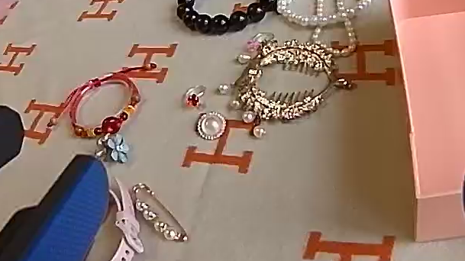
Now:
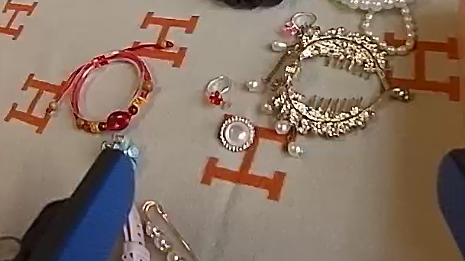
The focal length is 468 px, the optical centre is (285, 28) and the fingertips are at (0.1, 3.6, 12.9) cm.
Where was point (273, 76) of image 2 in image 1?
[240, 80]
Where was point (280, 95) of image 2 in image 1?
[246, 92]
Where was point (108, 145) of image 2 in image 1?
[99, 147]
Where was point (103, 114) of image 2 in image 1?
[98, 121]
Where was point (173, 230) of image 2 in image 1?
[159, 204]
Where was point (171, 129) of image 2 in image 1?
[156, 128]
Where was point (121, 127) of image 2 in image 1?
[113, 130]
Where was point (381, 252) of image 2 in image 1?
[335, 204]
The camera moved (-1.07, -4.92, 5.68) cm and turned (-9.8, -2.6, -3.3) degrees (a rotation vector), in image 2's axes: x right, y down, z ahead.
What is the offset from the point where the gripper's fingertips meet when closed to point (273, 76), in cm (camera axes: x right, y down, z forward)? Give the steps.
Match in image 1: (240, 80)
Lens distortion: small
Corrected for the turn = (240, 80) rotated by (9.8, 2.6, 3.3) degrees = (261, -2)
Shift in y = -2 − 76 = -78 px
Pixels from centre = -2 − 28 = -30 px
Depth = (focal length × move down − pixels from centre × move ahead) ÷ shift = (468 × (-4.92) − (-30) × 5.68) ÷ (-78) = (-2302.56 − (-170.4)) ÷ (-78) = -2132.16 ÷ (-78) = 27.3 cm
Right of the camera = (x − centre x) × depth ÷ focal length = (273 − 285) × 27.3 ÷ 468 = -0.7 cm
Down from the camera = (y − centre y) × depth ÷ focal length = (76 − 28) × 27.3 ÷ 468 = 2.8 cm
From the fingertips = (right, down, depth) − fingertips = (-0.7, 2.8, 27.3) − (0.1, 3.6, 12.9) = (-0.8, -0.8, 14.4) cm
If I closed now, would that point be between the fingertips? no
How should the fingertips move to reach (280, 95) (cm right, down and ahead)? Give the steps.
Match in image 1: (246, 92)
Lens distortion: small
Corrected for the turn = (246, 92) rotated by (9.8, 2.6, 3.3) degrees = (266, 10)
Shift in y = 10 − 95 = -85 px
Pixels from centre = 10 − 28 = -18 px
Depth = (focal length × move down − pixels from centre × move ahead) ÷ shift = (468 × (-4.92) − (-18) × 5.68) ÷ (-85) = (-2302.56 − (-102.24)) ÷ (-85) = -2200.32 ÷ (-85) = 25.9 cm
Right of the camera = (x − centre x) × depth ÷ focal length = (280 − 285) × 25.9 ÷ 468 = -0.3 cm
Down from the camera = (y − centre y) × depth ÷ focal length = (95 − 28) × 25.9 ÷ 468 = 3.7 cm
From the fingertips = (right, down, depth) − fingertips = (-0.3, 3.7, 25.9) − (0.1, 3.6, 12.9) = (-0.4, 0.1, 13.0) cm
If I closed now, would that point be between the fingertips? no
